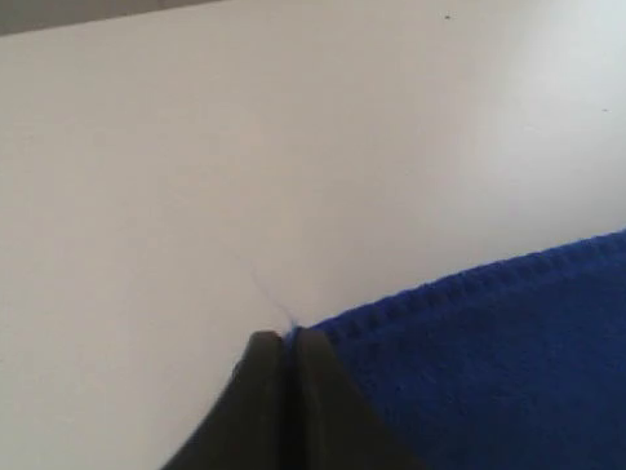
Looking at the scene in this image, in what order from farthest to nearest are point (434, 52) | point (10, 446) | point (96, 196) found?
point (434, 52)
point (96, 196)
point (10, 446)

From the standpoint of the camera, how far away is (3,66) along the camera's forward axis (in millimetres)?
302

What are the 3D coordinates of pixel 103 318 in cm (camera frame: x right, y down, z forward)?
(-8.2, 3.3, 24.7)

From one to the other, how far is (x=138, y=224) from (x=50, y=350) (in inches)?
2.45

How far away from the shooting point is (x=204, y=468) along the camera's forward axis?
7.4 cm

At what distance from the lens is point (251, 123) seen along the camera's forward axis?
30.4 cm

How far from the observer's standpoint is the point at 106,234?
0.265 metres

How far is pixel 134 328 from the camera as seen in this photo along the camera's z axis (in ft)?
0.811

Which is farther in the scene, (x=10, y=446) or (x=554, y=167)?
(x=554, y=167)

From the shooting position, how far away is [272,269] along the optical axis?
0.877 feet

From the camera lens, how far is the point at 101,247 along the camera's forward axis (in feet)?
0.859

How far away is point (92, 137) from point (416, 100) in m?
0.160

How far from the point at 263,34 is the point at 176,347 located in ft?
0.584

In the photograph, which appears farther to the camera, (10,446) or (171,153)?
(171,153)

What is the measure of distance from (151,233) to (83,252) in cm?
2.9

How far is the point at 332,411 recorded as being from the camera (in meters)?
0.088

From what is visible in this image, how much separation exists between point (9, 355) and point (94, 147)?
10.0 cm

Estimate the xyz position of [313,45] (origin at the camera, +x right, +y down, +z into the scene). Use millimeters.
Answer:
(0, -101, 336)

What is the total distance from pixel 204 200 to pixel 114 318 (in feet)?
0.212

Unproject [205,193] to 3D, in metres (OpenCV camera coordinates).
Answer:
(-0.048, -0.019, 0.281)

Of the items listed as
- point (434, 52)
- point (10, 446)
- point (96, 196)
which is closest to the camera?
point (10, 446)

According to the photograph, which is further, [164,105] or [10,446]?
[164,105]

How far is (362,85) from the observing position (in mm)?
324
